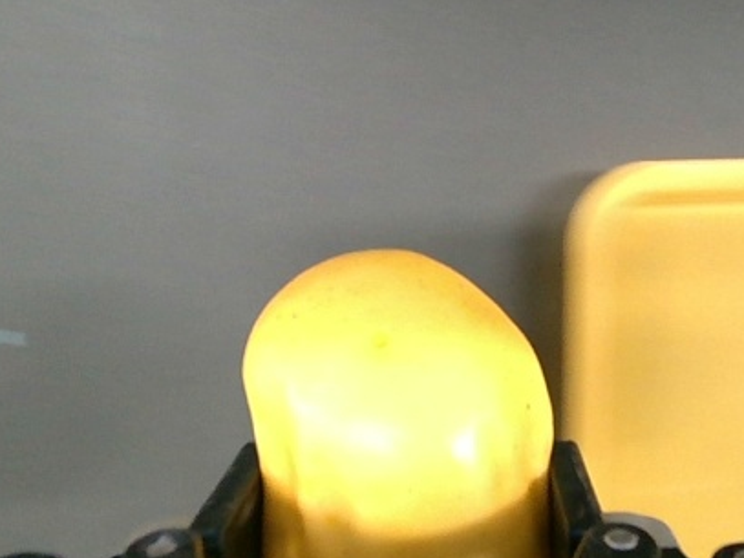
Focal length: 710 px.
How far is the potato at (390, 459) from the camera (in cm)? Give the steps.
True span ~ 5.6 cm
Endpoints: (260, 459), (547, 459)
Span in pixels = 547 - 260 = 287 px
Depth = focal length * true span / span in pixels = 710 * 5.6 / 287 = 13.9 cm
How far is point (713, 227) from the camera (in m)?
0.355
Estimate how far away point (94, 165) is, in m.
0.307
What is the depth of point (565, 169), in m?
0.342
